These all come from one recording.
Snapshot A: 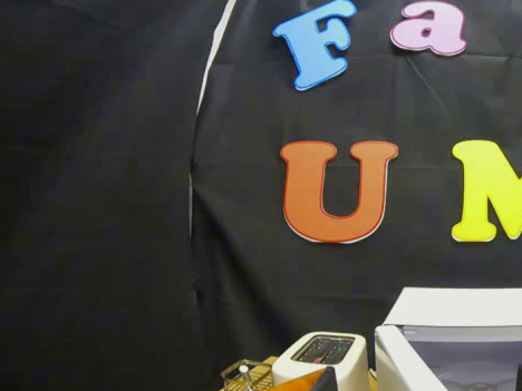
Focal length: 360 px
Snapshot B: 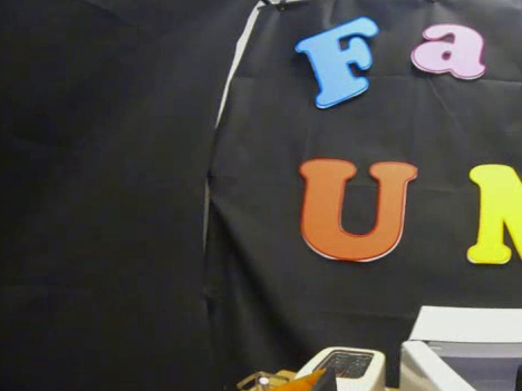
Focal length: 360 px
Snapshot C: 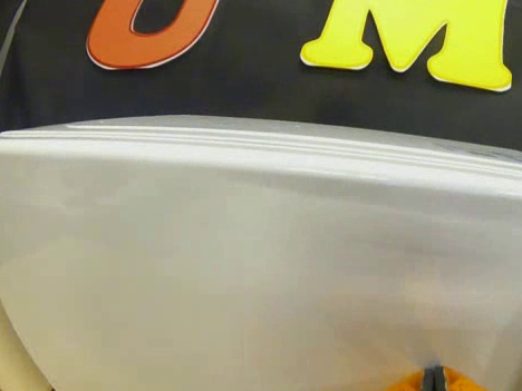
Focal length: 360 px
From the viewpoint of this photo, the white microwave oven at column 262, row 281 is 11.6 cm away.
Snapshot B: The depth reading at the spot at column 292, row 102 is 108.9 cm.
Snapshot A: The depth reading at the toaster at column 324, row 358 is 48.9 cm.
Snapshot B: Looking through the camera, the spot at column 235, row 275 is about 106.3 cm away.
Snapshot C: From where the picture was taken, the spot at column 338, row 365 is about 11.8 cm away.
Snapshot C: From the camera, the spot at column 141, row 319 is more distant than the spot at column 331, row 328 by 2.1 cm.
